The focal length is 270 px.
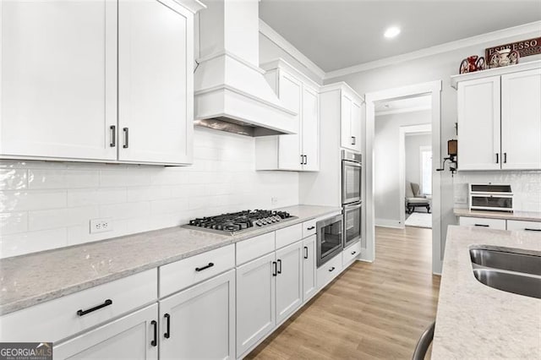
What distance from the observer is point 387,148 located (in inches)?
280

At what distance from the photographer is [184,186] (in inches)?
87.3

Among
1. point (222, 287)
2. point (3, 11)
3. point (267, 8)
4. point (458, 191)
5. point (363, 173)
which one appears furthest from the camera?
point (363, 173)

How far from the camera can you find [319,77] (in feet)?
14.6

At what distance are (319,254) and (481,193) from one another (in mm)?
2041

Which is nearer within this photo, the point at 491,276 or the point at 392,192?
the point at 491,276

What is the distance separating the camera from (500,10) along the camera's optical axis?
2.89 meters

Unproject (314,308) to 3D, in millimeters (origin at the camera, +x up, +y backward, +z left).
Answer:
(-1276, -2715, -439)

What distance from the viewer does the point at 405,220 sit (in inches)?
291

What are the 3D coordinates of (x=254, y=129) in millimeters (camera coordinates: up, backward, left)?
(507, -2764, 158)

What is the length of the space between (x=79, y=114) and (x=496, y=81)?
3955 mm

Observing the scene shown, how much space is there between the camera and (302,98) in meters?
3.27

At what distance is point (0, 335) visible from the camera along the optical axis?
34.2 inches

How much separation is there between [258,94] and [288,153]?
95 centimetres

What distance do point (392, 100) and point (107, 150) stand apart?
12.7 feet

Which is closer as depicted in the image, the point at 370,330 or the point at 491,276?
the point at 491,276

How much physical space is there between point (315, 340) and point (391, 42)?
3547 mm

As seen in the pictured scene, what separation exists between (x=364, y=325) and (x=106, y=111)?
2.55 m

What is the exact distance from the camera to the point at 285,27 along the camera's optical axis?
3191 mm

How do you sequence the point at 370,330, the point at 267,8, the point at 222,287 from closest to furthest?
the point at 222,287 < the point at 370,330 < the point at 267,8

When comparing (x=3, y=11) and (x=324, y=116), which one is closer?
(x=3, y=11)

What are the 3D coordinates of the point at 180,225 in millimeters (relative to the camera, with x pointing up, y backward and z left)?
(-357, -2168, 711)

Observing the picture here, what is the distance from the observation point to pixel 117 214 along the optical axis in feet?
5.74
